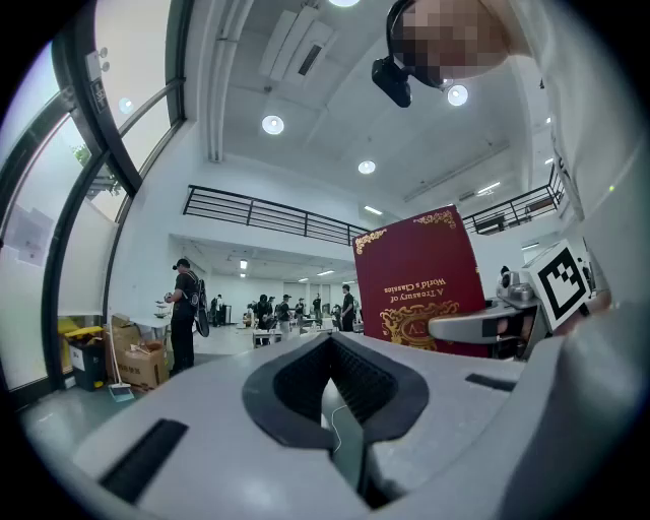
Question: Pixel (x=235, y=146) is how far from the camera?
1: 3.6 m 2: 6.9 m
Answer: 1: 3.6 m

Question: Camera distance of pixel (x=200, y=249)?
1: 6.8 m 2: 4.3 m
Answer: 2: 4.3 m

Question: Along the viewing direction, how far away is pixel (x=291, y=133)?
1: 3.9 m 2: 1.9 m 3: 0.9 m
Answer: 1: 3.9 m

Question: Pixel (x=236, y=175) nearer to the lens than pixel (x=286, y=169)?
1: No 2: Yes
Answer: 2: Yes

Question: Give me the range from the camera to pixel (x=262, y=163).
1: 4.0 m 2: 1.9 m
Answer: 1: 4.0 m

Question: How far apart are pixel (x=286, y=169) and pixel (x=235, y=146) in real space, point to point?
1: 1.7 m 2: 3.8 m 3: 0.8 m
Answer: 1: 1.7 m

